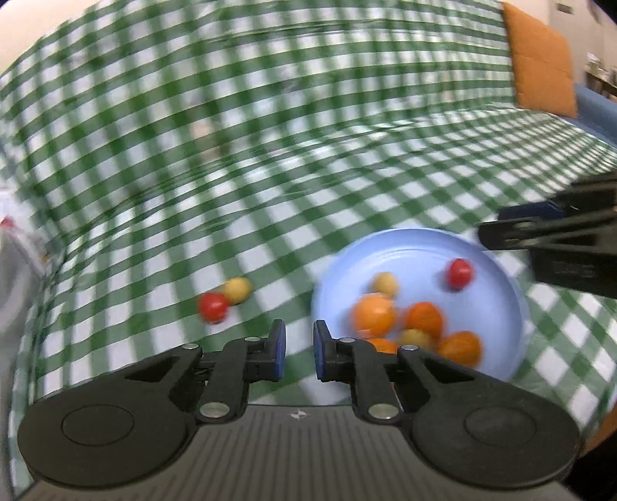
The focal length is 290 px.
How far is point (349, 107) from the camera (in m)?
0.562
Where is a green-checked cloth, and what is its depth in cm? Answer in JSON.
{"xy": [183, 147], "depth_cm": 46.7}
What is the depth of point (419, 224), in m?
0.351
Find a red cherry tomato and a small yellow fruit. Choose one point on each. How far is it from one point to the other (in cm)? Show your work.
Red cherry tomato: pixel (213, 305), depth ≈ 27.9 cm
Small yellow fruit: pixel (236, 289), depth ≈ 29.7 cm
Difference in the image plane ≈ 2.6 cm
Depth difference = 29.7 - 27.9 = 1.8 cm
Total distance = sqrt(difference in the image plane^2 + depth difference^2) = sqrt(2.6^2 + 1.8^2) = 3.2 cm
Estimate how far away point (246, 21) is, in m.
0.395
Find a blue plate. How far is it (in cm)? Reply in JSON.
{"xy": [491, 306], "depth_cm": 24.0}
